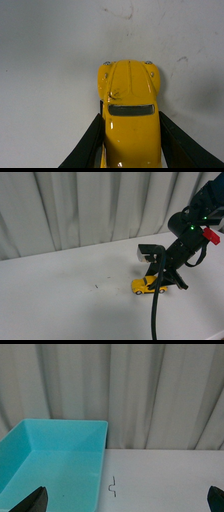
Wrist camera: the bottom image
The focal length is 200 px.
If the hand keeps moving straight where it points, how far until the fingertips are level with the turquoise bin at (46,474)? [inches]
13.0 inches

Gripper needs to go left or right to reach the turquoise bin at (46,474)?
left

